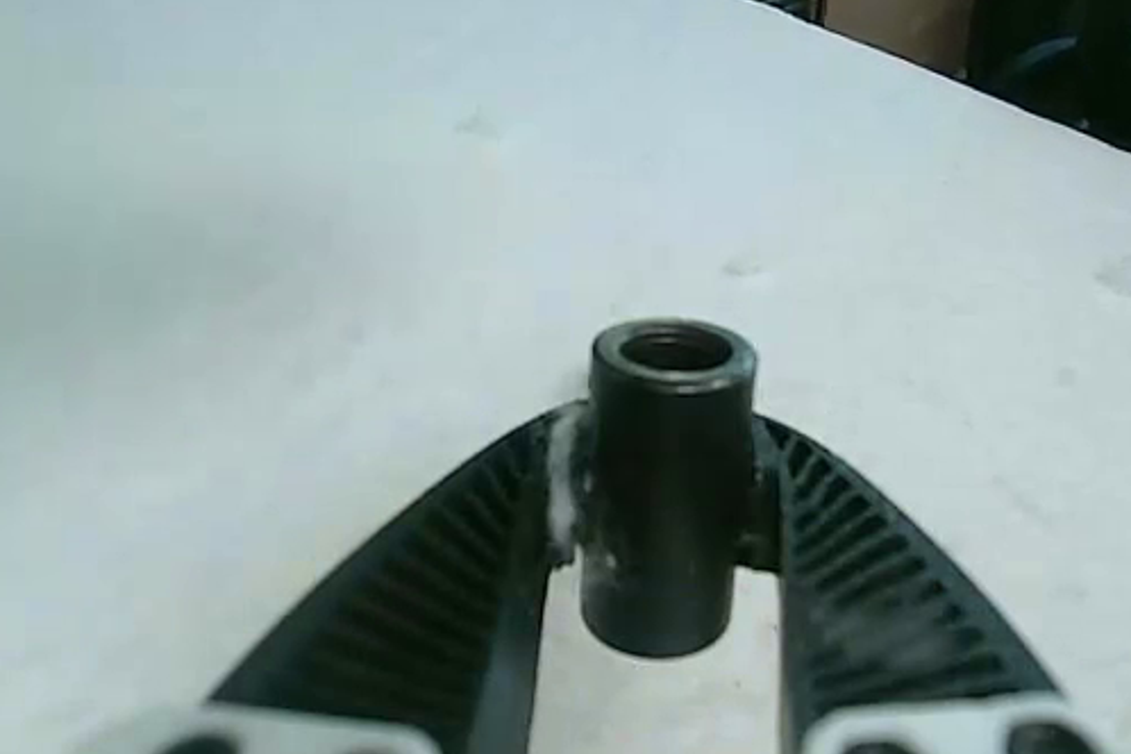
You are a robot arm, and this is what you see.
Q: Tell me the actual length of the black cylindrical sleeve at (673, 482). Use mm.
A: ~42 mm
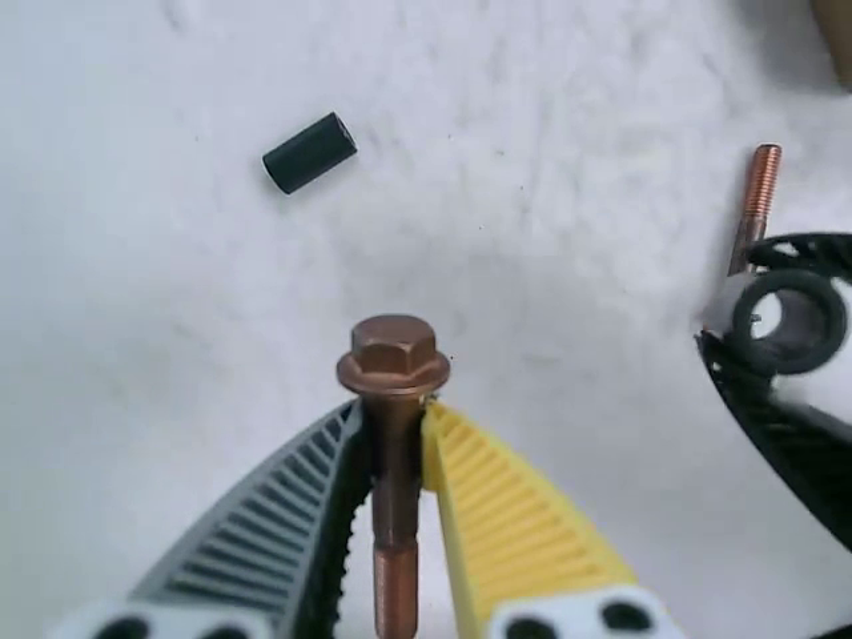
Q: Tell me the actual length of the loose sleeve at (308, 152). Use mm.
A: ~38 mm
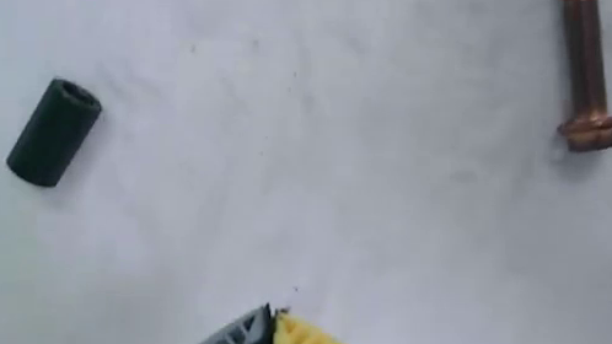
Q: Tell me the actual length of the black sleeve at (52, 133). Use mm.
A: ~42 mm
